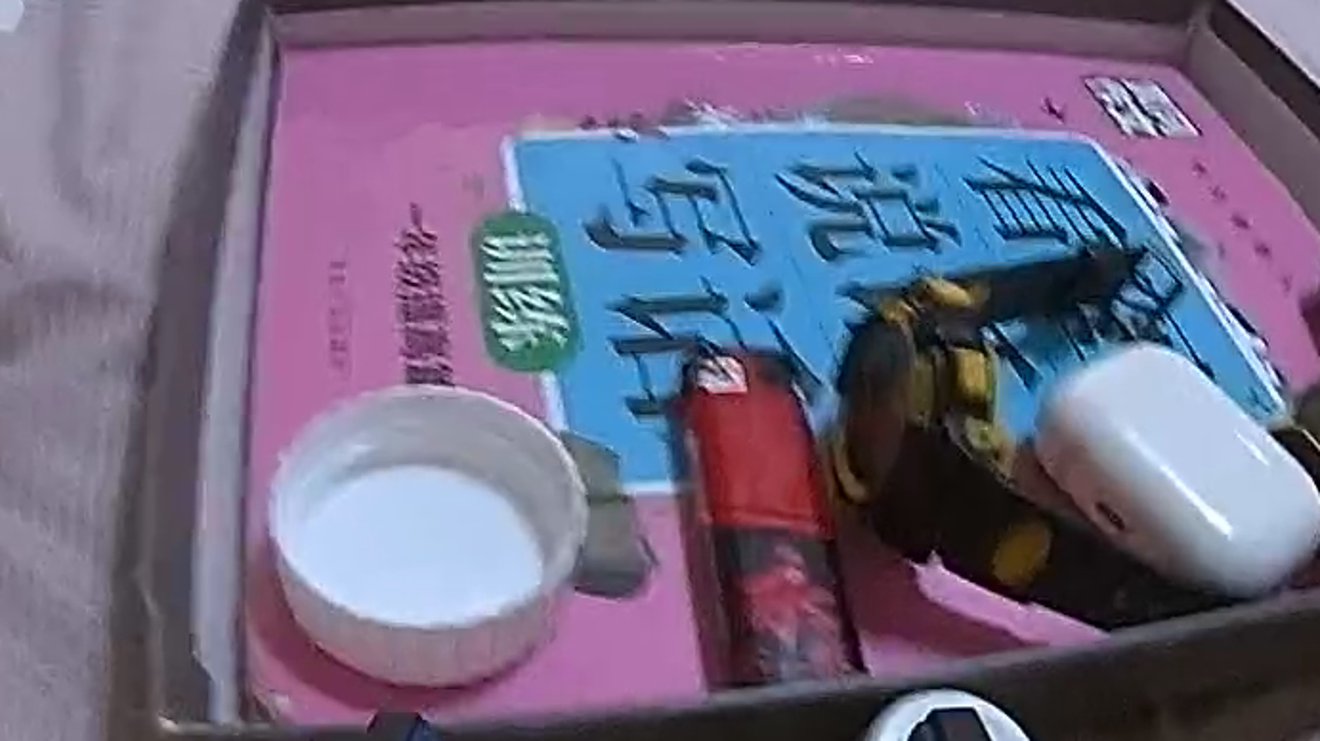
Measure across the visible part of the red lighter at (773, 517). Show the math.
Actual span ~ 2.2 cm
Edge pixels: (708, 529), (830, 508)
Span in the image = sqrt((830 - 708)**2 + (529 - 508)**2) = 124 px
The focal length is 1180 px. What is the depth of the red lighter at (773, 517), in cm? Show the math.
Distance from the camera = focal length * actual span / span in the image = 1180 * 2.2 / 124 = 20.9 cm
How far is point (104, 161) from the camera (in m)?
0.253
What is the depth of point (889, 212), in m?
0.276
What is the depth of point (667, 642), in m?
0.191
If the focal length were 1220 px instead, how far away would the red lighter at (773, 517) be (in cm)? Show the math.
Distance from the camera = focal length * actual span / span in the image = 1220 * 2.2 / 124 = 21.6 cm
